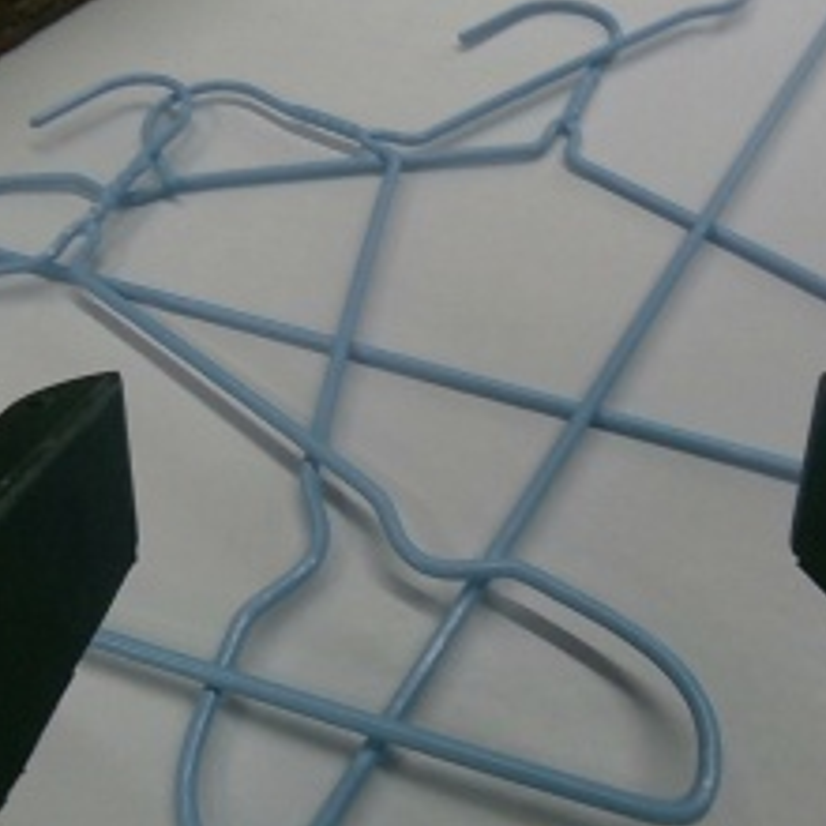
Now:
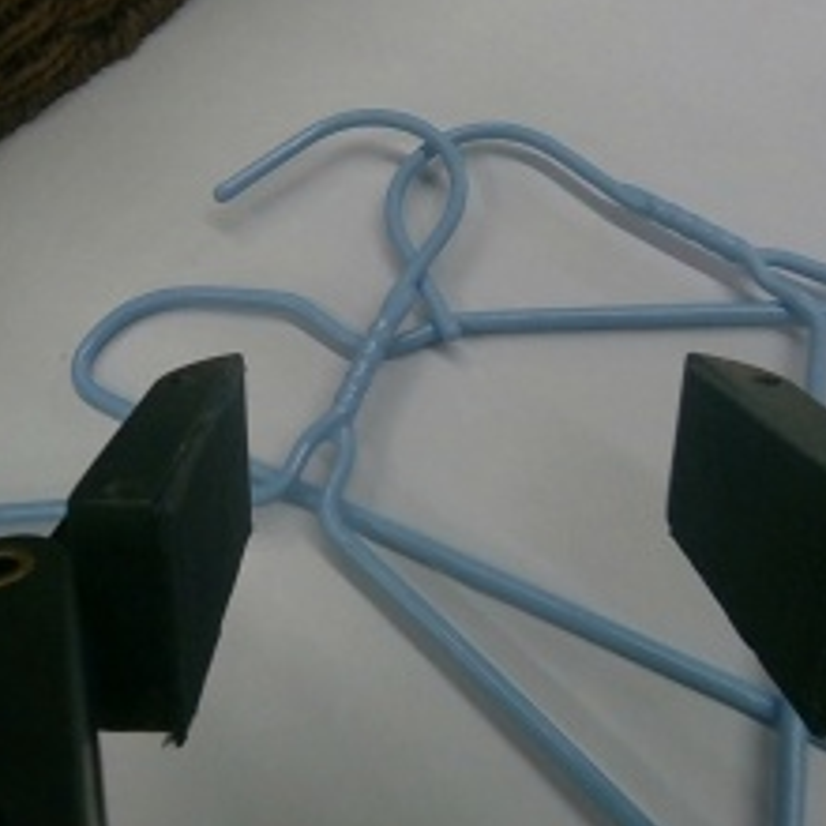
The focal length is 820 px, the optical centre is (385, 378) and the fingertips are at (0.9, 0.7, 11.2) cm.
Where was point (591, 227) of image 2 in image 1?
[275, 134]
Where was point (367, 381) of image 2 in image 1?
[110, 205]
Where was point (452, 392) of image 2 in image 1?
[174, 220]
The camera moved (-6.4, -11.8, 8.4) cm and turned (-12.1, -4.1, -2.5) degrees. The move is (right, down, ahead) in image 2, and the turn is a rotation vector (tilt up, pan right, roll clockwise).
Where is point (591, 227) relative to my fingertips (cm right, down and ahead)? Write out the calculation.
Same point in image 1: (275, 134)
Lens distortion: small
Corrected for the turn = (275, 134) rotated by (12.1, 4.1, 2.5) degrees = (343, -72)
Shift in y = -72 - 227 = -299 px
Pixels from centre = -72 - 378 = -450 px
Depth = (focal length * move down - pixels from centre * move ahead) / shift = (820 * (-11.8) - (-450) * 8.4) / (-299) = (-9676 - (-3780)) / (-299) = -5896 / (-299) = 19.7 cm
Right of the camera = (x - centre x) * depth / focal length = (591 - 385) * 19.7 / 820 = 4.9 cm
Down from the camera = (y - centre y) * depth / focal length = (227 - 378) * 19.7 / 820 = -3.6 cm
From the fingertips = (right, down, depth) - fingertips = (4.9, -3.6, 19.7) - (0.9, 0.7, 11.2) = (4.0, -4.3, 8.5) cm
Between the fingers? no
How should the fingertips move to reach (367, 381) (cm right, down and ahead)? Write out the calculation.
Same point in image 1: (110, 205)
Lens distortion: small
Corrected for the turn = (110, 205) rotated by (12.1, 4.1, 2.5) degrees = (169, 7)
Shift in y = 7 - 381 = -374 px
Pixels from centre = 7 - 378 = -371 px
Depth = (focal length * move down - pixels from centre * move ahead) / shift = (820 * (-11.8) - (-371) * 8.4) / (-374) = (-9676 - (-3116.4)) / (-374) = -6559.6 / (-374) = 17.5 cm
Right of the camera = (x - centre x) * depth / focal length = (367 - 385) * 17.5 / 820 = -0.4 cm
Down from the camera = (y - centre y) * depth / focal length = (381 - 378) * 17.5 / 820 = 0.1 cm
From the fingertips = (right, down, depth) - fingertips = (-0.4, 0.1, 17.5) - (0.9, 0.7, 11.2) = (-1.3, -0.6, 6.3) cm
Between the fingers? no
